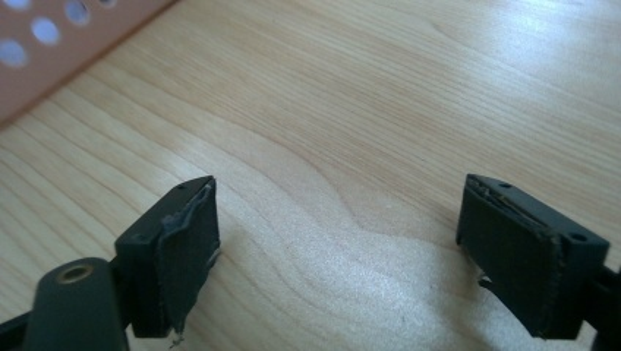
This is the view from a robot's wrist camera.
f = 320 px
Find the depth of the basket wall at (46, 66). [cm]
13.4 centimeters
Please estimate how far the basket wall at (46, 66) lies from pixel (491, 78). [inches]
7.5 inches
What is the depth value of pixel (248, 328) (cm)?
9.3 centimeters
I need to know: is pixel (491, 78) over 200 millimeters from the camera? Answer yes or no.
no
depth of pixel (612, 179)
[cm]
11.1 centimeters
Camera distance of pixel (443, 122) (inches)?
5.0 inches
